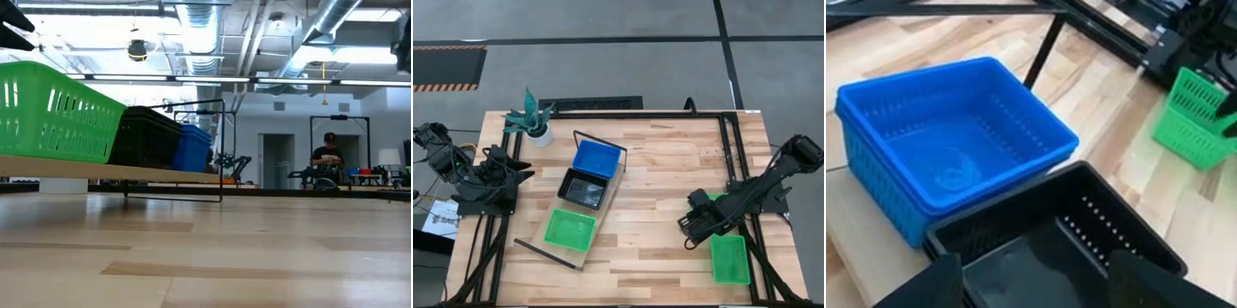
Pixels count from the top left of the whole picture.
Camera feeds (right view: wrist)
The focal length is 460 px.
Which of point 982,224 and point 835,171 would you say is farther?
point 835,171

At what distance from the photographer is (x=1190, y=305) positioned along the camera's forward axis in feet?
0.25

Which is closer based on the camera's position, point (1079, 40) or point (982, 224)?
point (982, 224)

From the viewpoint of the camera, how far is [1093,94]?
0.68 metres

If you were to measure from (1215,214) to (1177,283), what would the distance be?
21.97 inches

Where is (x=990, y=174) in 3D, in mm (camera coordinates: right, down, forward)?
(-34, 18, 382)

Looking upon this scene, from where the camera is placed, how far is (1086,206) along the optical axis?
373 mm

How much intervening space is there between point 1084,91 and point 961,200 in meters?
0.43

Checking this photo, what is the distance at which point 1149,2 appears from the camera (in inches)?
118.40

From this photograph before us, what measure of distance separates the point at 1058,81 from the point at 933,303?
60.6 centimetres

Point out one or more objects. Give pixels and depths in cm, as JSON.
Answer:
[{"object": "black basket", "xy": [1053, 281], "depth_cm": 35.5}]

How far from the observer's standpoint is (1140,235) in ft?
1.14

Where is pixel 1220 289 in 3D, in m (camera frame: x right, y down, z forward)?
(0.204, 0.147, 0.509)

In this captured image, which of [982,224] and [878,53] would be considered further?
[878,53]

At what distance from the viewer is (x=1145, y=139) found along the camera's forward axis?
659 millimetres

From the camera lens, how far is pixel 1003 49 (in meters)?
0.67

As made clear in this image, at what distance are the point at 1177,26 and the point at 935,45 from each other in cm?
45.1

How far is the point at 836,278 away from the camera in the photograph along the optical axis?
327 mm
